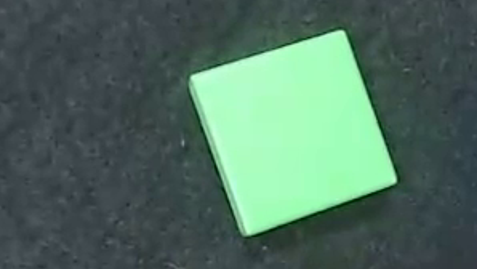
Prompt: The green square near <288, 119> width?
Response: Approx. 0.035 metres.

